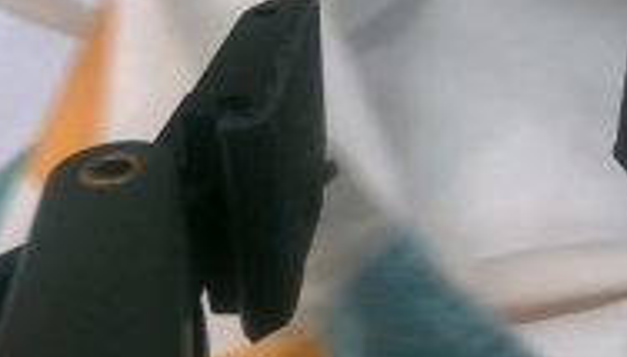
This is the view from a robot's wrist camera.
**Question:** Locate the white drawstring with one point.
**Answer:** Not in frame

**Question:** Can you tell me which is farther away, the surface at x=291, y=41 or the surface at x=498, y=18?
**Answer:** The surface at x=498, y=18

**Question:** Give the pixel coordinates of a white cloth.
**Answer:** x=505, y=105

